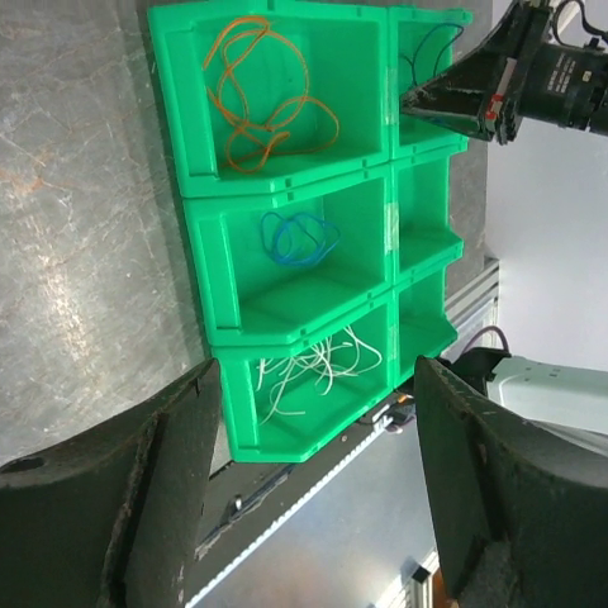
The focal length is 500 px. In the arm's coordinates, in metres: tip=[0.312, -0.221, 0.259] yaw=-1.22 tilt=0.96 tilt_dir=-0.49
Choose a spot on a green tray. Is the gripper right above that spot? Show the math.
Green tray: pixel (342, 38)
Where the gripper would land: (29, 260)
Error right in the picture ≈ 0.250 m
Error up in the picture ≈ 0.156 m
Picture right, in the arm's axes = (cos(yaw), sin(yaw)) = (cos(-1.22), sin(-1.22)) = (0.344, -0.939)
Picture up, in the arm's axes = (-sin(yaw), cos(yaw)) = (0.939, 0.344)
Move = error right · picture right + error up · picture up = 0.250 · (0.344, -0.939) + 0.156 · (0.939, 0.344) = (0.232, -0.181) m
Goal = tip + move = (0.312, -0.221) + (0.232, -0.181) = (0.544, -0.402) m
Length of the move = √(0.232² + (-0.181)²) = 0.294 m
Lined up (within 0.02 m)? 0.294 ≥ 0.02, so no
